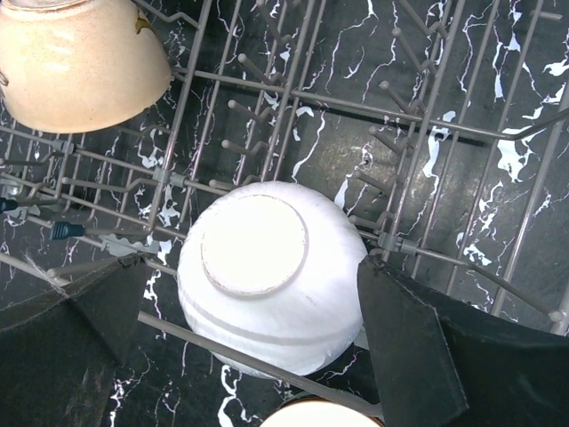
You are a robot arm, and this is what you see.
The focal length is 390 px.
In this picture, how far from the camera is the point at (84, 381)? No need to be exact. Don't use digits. Ten centimetres
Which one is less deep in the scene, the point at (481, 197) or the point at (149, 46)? The point at (149, 46)
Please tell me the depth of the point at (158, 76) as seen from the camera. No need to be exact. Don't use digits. Twenty-six centimetres
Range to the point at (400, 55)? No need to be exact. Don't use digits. Thirty centimetres
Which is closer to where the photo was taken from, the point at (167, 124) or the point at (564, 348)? The point at (564, 348)
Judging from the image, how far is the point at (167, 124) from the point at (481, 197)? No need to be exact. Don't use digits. Twenty-seven centimetres
